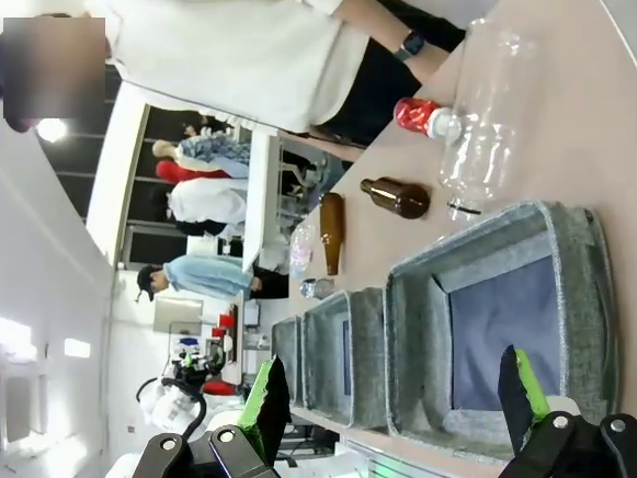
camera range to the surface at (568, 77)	12.9 inches
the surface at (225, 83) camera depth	29.5 inches
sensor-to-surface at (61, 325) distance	131.9 inches
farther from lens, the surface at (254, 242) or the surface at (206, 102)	The surface at (254, 242)
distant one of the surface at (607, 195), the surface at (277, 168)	The surface at (277, 168)
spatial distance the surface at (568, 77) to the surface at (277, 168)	75.9 inches
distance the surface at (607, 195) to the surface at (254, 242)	76.3 inches
